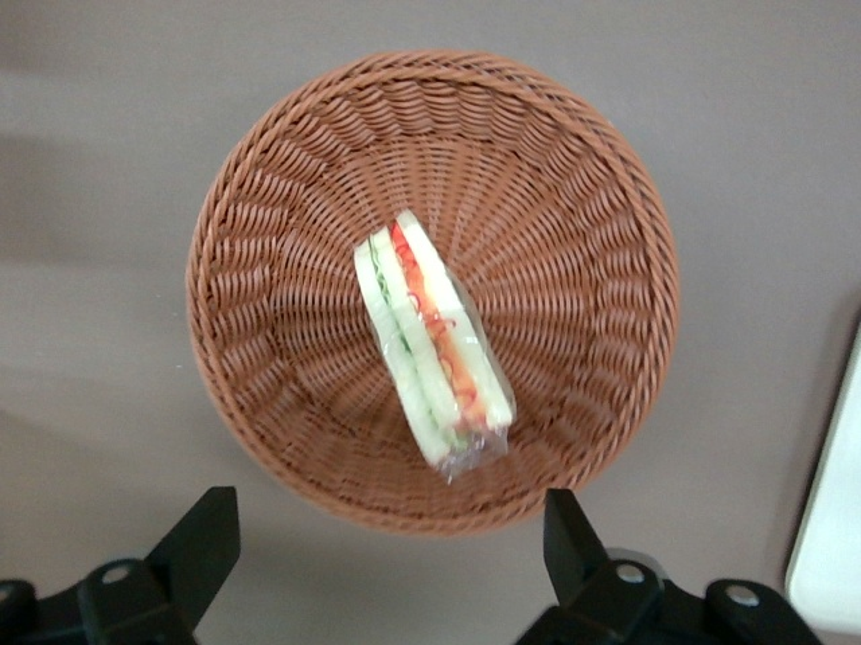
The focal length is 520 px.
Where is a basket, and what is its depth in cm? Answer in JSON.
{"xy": [269, 202], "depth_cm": 32.4}
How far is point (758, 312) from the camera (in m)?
0.358
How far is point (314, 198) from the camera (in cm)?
34.0
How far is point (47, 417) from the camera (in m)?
0.388
